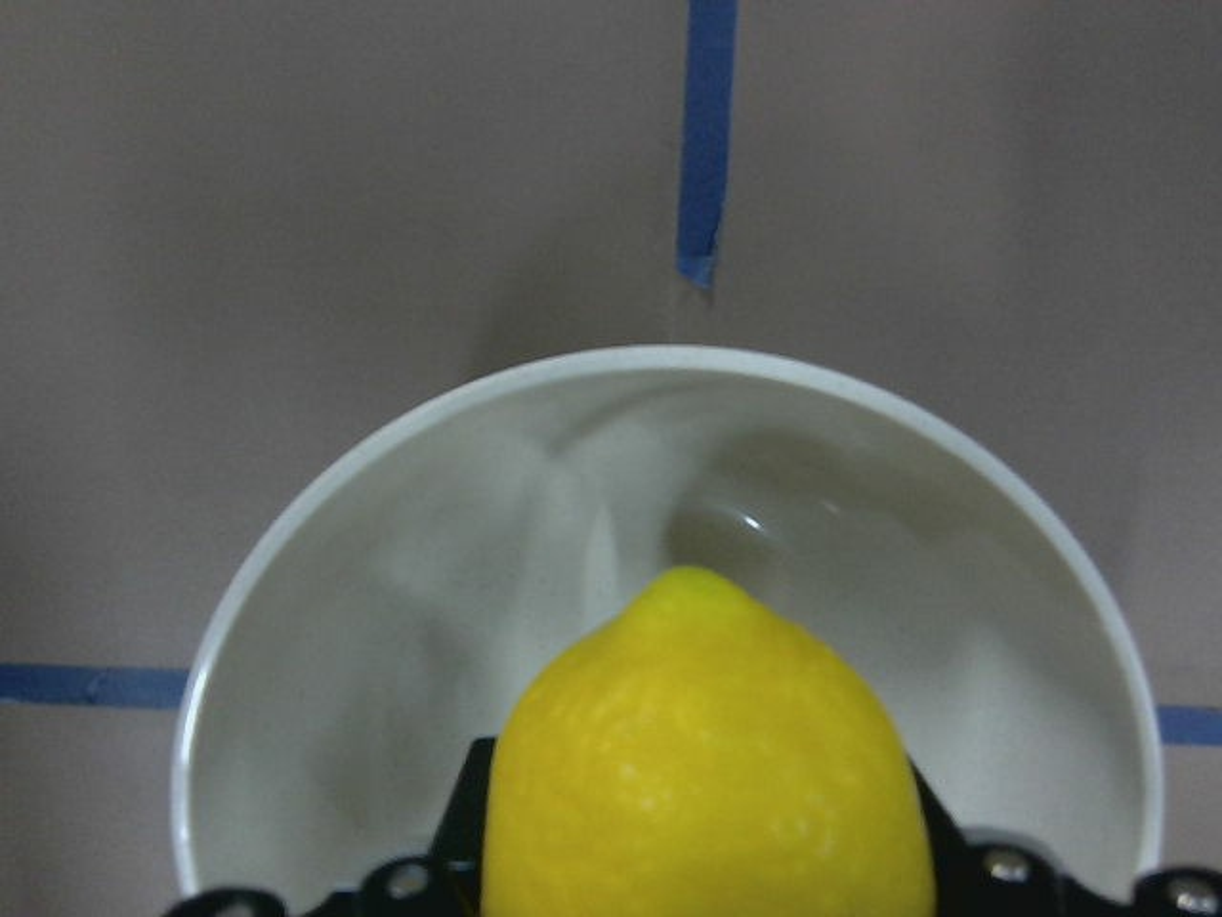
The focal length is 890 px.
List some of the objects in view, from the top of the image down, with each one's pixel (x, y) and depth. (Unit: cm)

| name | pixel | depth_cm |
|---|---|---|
| blue tape | [711, 29] | 17.9 |
| blue tape | [46, 684] | 20.7 |

